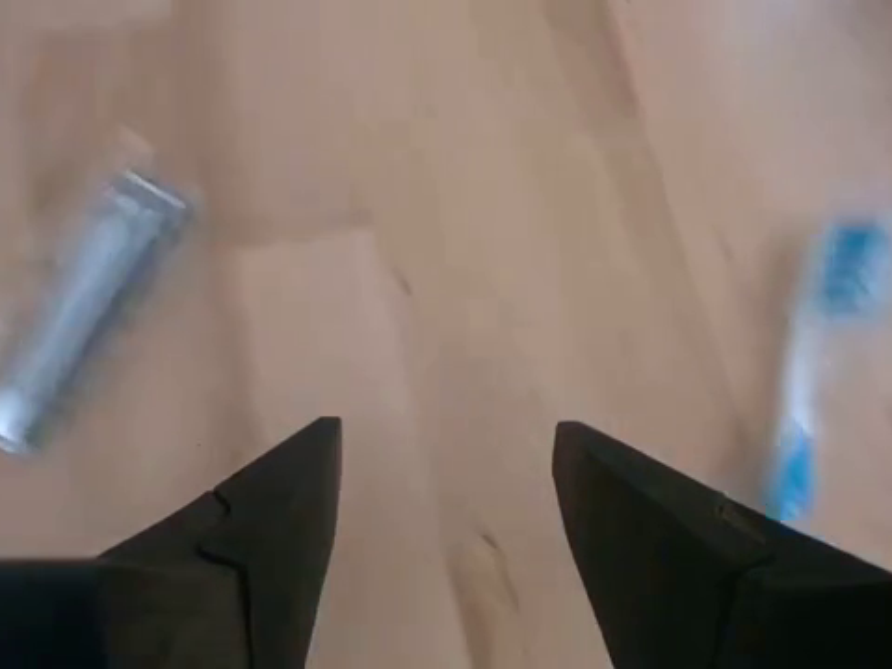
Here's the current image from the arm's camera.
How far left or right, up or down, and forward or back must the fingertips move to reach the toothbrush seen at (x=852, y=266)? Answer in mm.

right 116 / up 15 / forward 70

